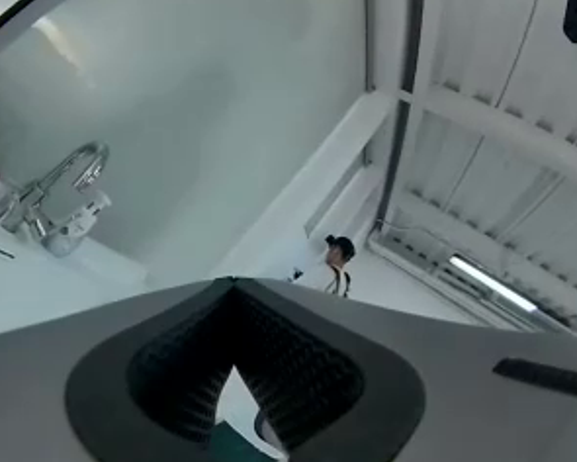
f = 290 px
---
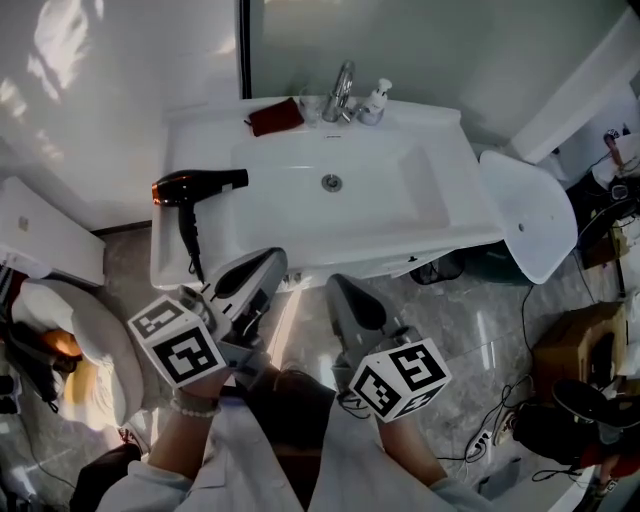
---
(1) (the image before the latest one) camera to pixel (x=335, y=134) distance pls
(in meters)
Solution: 2.21 meters from the camera.
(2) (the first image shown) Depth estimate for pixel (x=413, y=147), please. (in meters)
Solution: Approximately 2.99 meters.
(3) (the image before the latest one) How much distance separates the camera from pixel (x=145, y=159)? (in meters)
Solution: It's 0.92 meters away.
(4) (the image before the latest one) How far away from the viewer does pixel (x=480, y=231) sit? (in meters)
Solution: The camera is 3.75 meters from pixel (x=480, y=231).
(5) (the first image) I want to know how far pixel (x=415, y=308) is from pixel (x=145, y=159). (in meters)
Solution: Straight line: 4.88 meters.
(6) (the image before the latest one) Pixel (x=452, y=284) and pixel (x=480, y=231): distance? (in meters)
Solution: Around 1.26 meters, point to point.
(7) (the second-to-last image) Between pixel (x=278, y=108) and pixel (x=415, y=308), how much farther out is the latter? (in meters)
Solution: Around 3.42 meters deeper.
